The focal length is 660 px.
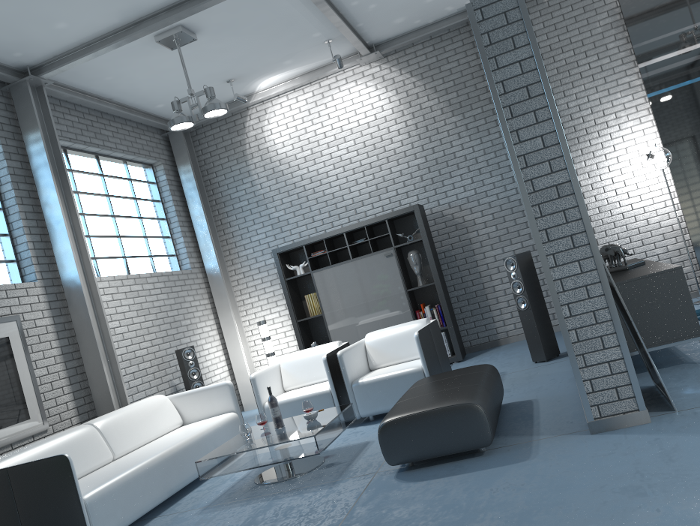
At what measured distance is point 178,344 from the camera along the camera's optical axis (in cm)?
796

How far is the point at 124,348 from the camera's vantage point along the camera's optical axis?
6972 millimetres

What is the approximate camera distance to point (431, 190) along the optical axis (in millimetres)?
8367

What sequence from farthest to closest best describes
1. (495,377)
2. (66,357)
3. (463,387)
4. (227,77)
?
(227,77)
(66,357)
(495,377)
(463,387)

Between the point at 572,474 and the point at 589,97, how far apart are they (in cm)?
582

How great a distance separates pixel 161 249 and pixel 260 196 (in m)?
1.48

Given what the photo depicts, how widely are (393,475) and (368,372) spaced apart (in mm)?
2282

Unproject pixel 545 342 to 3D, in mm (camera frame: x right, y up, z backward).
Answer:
(1835, -747, -6240)

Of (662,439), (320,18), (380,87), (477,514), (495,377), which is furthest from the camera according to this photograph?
(380,87)

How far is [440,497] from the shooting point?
3323 mm

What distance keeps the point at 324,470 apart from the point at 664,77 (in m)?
5.87

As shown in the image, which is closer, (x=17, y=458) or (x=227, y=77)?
(x=17, y=458)

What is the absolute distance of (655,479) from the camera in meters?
2.80

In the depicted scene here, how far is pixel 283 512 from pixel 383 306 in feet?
14.2

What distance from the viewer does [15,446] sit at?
5306 mm

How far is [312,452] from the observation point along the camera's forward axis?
433 centimetres

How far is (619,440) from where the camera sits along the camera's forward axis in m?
3.43

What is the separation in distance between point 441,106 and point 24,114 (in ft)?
15.4

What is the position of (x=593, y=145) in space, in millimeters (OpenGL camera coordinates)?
(2859, 1374, -7835)

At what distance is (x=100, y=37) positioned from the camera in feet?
20.0

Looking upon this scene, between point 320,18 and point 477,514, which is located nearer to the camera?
point 477,514

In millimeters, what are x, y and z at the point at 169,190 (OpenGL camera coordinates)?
(-2399, 953, -8818)

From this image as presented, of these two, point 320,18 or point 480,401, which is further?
point 320,18
